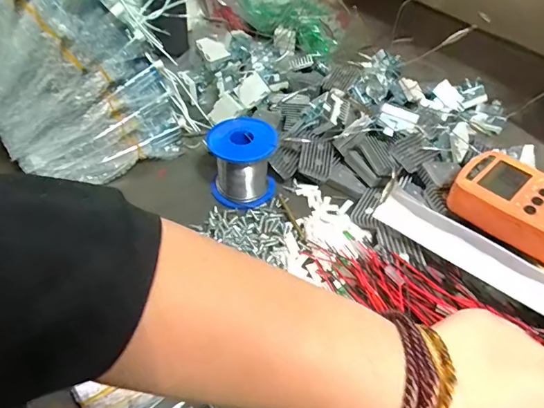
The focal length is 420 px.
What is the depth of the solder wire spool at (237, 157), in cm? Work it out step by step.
Edges: (241, 116), (241, 208)
Real size ≈ 8.8 cm
Apparent size = 208 - 116 = 92 px
Distance from the camera = focal length · real size / apparent size = 420 · 8.8 / 92 = 40.2 cm
